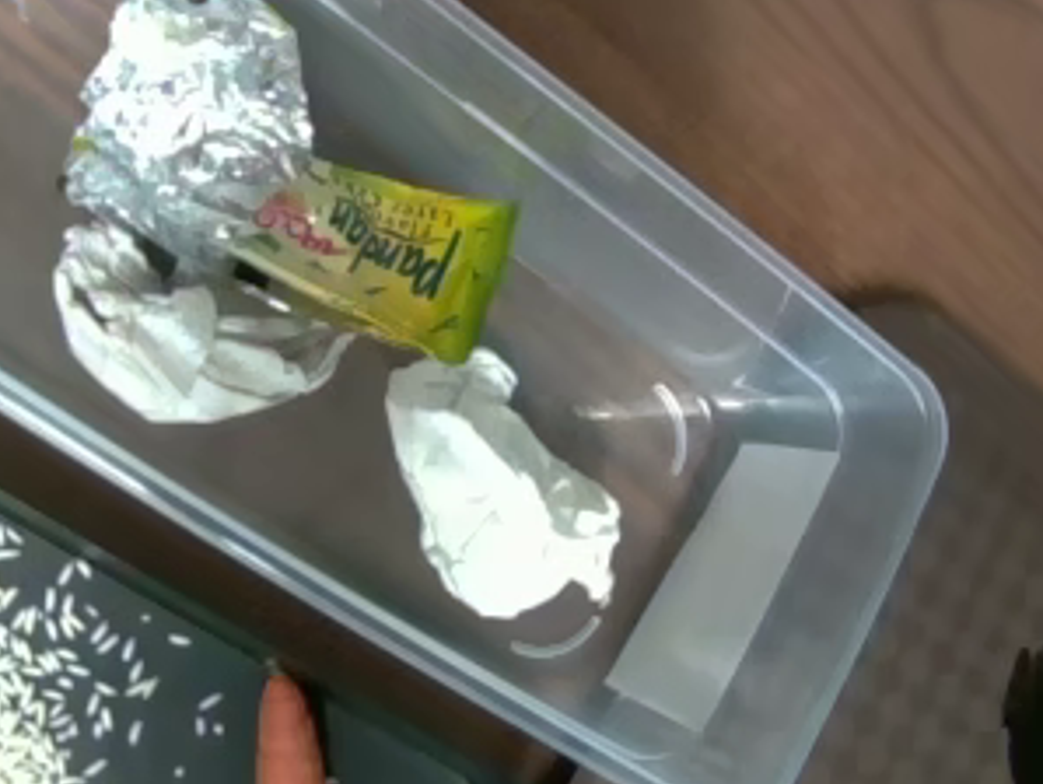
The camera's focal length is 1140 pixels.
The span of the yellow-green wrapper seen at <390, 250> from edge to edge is 68 millimeters.
